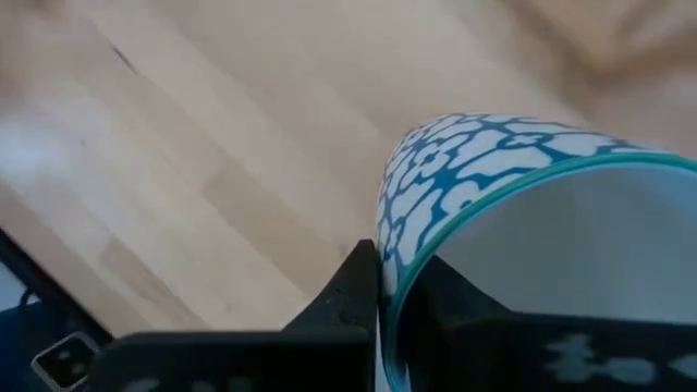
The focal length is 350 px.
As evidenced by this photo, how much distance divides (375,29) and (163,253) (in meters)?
0.265

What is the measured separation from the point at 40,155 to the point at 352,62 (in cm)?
31.2

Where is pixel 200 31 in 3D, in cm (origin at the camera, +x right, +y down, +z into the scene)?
(-11.8, -13.2, 28.0)

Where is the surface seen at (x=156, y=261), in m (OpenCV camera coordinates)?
(-0.179, 0.060, 0.328)

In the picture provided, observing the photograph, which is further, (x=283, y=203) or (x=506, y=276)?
(x=283, y=203)

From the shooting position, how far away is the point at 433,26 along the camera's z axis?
24.5 cm

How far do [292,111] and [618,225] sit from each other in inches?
8.79

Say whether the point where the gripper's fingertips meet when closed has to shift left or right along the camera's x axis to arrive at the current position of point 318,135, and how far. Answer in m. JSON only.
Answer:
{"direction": "left", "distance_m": 0.034}

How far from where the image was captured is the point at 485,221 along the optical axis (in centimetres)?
12.2

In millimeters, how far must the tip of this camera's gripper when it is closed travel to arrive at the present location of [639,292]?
81

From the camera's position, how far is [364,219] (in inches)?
10.97

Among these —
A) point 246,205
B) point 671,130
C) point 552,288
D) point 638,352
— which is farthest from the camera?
point 246,205

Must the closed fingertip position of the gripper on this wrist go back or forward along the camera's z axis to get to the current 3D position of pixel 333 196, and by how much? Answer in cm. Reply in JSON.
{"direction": "forward", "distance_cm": 17.2}

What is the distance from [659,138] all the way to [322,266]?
251 millimetres

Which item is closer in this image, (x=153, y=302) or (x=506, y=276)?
(x=506, y=276)

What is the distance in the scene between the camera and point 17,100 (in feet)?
1.080

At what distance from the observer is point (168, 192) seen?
1.024 ft

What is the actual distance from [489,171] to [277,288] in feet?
0.860

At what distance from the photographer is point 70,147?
326mm

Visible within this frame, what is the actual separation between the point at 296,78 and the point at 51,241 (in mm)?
302

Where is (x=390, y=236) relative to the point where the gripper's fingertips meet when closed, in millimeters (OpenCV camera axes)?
(0, -8, -19)

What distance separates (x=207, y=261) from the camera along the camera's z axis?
316 mm

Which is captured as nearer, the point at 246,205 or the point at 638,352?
the point at 638,352

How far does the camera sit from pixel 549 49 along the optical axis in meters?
0.231

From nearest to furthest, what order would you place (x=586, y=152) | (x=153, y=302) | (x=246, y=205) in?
1. (x=586, y=152)
2. (x=246, y=205)
3. (x=153, y=302)

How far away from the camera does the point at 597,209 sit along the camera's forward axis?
111 millimetres

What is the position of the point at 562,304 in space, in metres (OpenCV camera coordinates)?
(0.073, 0.036, 0.119)
